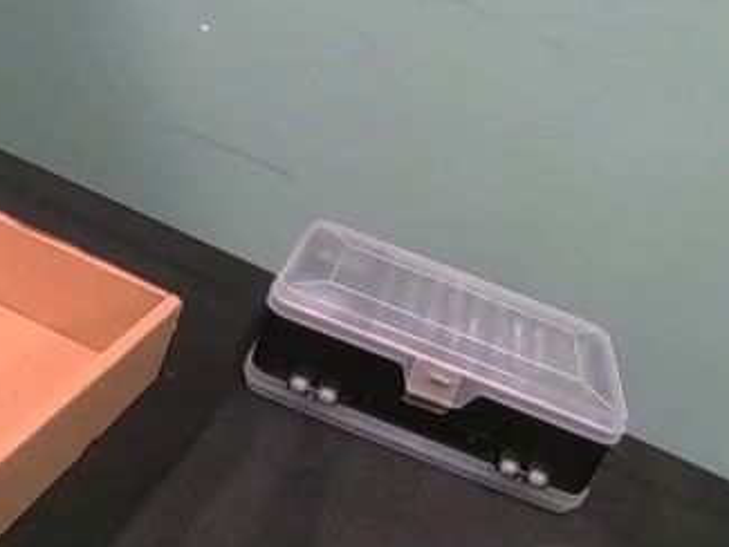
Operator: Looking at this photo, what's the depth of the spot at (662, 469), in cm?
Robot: ~44.0 cm
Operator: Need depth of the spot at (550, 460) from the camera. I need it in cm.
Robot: ~36.9 cm
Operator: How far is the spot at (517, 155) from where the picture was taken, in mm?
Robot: ~685 mm
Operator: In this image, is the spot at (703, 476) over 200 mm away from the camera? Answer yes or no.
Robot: yes
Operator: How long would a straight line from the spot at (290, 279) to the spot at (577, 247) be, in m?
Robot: ~0.380 m
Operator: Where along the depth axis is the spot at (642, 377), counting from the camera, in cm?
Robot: ~72.2 cm
